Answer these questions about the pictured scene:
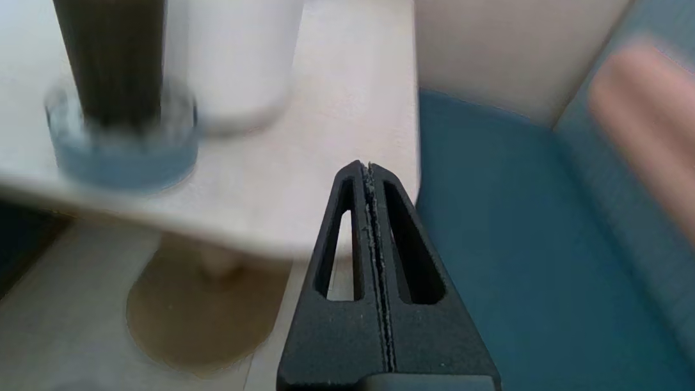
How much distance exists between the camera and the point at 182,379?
93.7 cm

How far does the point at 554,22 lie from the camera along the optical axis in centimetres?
131.2

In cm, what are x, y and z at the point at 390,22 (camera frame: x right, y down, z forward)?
(8.9, -37.0, 88.0)

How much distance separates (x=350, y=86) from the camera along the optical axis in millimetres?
606

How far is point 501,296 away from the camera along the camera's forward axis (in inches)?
30.96

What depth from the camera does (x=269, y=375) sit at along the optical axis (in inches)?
39.63

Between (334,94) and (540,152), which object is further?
(540,152)

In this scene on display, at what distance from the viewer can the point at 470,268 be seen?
82.3 cm

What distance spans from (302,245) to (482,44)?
1.255m

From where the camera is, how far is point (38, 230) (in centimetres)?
99.8

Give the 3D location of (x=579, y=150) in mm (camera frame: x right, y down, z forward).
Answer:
(723, -140, 1317)

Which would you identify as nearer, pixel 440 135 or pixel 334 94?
pixel 334 94

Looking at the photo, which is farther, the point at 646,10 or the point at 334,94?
the point at 646,10

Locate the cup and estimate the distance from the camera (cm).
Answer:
[111, 47], 28.1 cm

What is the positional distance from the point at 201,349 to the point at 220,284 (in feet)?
0.641

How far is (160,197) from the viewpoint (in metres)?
0.350

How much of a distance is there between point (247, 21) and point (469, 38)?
3.810 feet

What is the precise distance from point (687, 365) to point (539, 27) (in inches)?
39.53
